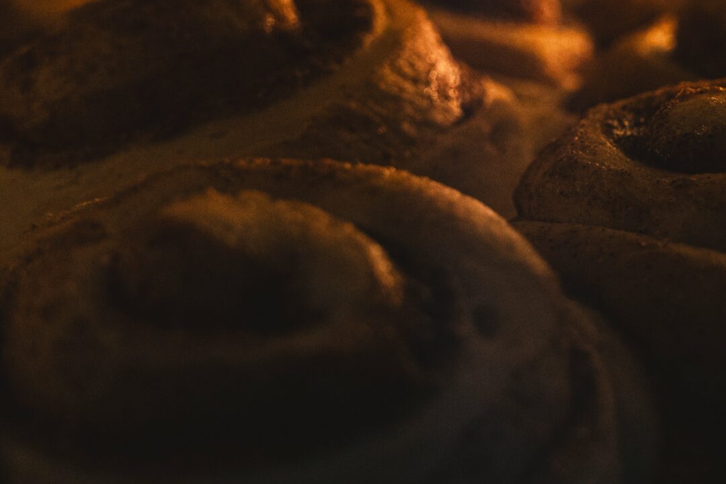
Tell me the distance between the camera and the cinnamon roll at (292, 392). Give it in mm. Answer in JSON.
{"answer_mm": 210}

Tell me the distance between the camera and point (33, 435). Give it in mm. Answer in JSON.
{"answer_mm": 212}

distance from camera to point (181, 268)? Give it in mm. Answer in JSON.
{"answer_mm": 217}

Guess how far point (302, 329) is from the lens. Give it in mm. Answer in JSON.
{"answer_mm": 214}

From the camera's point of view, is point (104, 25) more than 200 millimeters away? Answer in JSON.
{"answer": true}

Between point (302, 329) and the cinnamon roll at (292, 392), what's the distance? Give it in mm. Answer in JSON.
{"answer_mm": 9}

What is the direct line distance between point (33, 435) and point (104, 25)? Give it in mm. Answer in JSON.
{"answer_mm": 96}

